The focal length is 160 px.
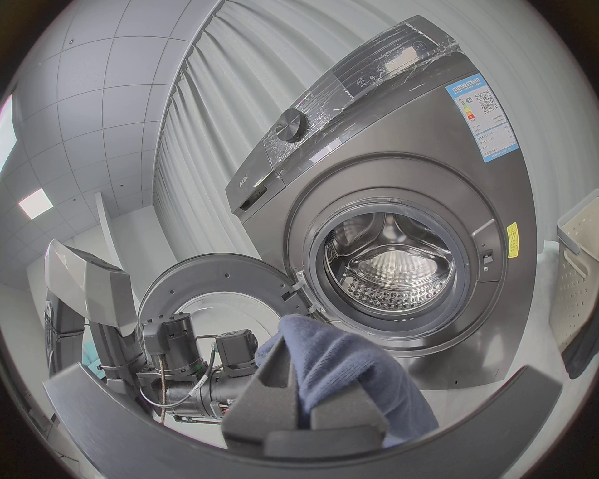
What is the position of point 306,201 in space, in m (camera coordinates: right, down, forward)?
(0.014, -0.073, 0.318)

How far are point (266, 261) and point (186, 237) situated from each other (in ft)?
8.003

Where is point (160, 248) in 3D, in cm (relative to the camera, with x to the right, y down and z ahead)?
(-323.6, 23.3, 303.0)

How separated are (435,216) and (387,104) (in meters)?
0.172

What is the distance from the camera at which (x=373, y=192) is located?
24.1cm

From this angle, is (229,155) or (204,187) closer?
(229,155)

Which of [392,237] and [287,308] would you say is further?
[392,237]

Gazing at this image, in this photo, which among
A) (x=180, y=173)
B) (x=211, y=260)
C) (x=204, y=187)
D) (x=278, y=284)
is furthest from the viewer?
(x=180, y=173)

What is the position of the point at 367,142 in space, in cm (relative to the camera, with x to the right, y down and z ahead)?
(9.8, -14.1, 20.4)

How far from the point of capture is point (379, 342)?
13.49 inches

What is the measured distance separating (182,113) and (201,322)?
2.171 metres

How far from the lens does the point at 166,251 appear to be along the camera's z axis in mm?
3129

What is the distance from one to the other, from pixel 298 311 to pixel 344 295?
0.458 feet

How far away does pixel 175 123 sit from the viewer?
1.422 metres

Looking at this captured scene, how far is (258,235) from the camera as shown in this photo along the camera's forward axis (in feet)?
1.432

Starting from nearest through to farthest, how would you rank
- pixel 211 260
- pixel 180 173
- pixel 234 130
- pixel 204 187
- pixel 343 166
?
pixel 343 166 < pixel 211 260 < pixel 234 130 < pixel 204 187 < pixel 180 173

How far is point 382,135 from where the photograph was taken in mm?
189

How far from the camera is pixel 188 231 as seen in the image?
206.3cm

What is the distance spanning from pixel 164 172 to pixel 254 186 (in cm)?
289.2

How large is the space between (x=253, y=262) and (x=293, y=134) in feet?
0.912

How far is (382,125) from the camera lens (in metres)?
0.181

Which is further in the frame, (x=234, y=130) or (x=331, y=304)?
(x=234, y=130)

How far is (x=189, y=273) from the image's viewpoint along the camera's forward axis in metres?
0.304
